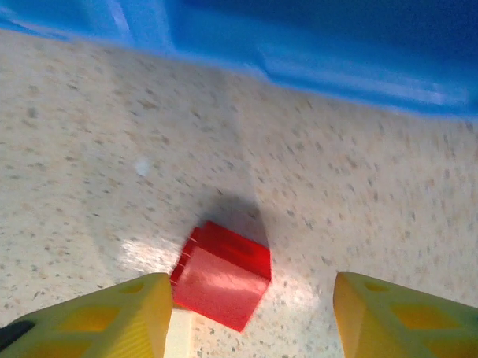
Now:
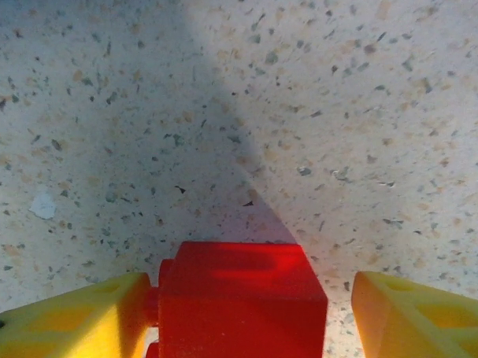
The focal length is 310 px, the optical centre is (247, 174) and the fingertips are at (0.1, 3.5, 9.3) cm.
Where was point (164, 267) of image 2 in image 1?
[193, 230]
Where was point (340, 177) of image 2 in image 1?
[307, 223]
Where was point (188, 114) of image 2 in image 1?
[242, 155]
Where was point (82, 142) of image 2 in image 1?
[178, 144]
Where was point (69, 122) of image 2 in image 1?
[177, 130]
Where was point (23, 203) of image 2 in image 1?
[131, 161]
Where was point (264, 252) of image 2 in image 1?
[249, 246]
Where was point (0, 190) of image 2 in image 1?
[122, 149]
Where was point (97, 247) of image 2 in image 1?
[159, 202]
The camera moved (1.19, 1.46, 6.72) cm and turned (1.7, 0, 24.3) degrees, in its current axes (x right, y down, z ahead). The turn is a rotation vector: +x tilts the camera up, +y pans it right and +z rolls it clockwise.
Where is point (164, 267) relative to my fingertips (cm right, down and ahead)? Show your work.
Match in image 1: (193, 230)
Lens distortion: small
Without the rotation = (193, 230) rotated by (-1.7, 0, -24.3) degrees = (223, 257)
Shift in x = 223 - 164 = 59 px
Pixels from centre = 223 - 247 = -24 px
Depth = (focal length * move right - pixels from centre * move ahead) / shift = (310 * 1.19 - (-24) * 6.72) / 59 = (368.9 - (-161.28)) / 59 = 530.18 / 59 = 9.0 cm
Right of the camera = (x - centre x) * depth / focal length = (164 - 247) * 9.0 / 310 = -2.4 cm
Down from the camera = (y - centre y) * depth / focal length = (267 - 174) * 9.0 / 310 = 2.7 cm
From the fingertips = (right, down, depth) - fingertips = (-2.4, 2.7, 9.0) - (0.1, 3.5, 9.3) = (-2.5, -0.8, -0.3) cm
Is that point where the fingertips would close? maybe
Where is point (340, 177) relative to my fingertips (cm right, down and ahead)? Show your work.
Match in image 1: (307, 223)
Lens distortion: small
Without the rotation = (307, 223) rotated by (-1.7, 0, -24.3) degrees = (324, 203)
Shift in y = 203 - 177 = 26 px
Pixels from centre = 203 - 174 = 29 px
Depth = (focal length * move down - pixels from centre * move ahead) / shift = (310 * 1.46 - 29 * 6.72) / 26 = (452.6 - 194.88) / 26 = 257.72 / 26 = 9.9 cm
Right of the camera = (x - centre x) * depth / focal length = (340 - 247) * 9.9 / 310 = 3.0 cm
Down from the camera = (y - centre y) * depth / focal length = (177 - 174) * 9.9 / 310 = 0.1 cm
From the fingertips = (right, down, depth) - fingertips = (3.0, 0.1, 9.9) - (0.1, 3.5, 9.3) = (2.9, -3.4, 0.6) cm
Is that point where the fingertips would close? no
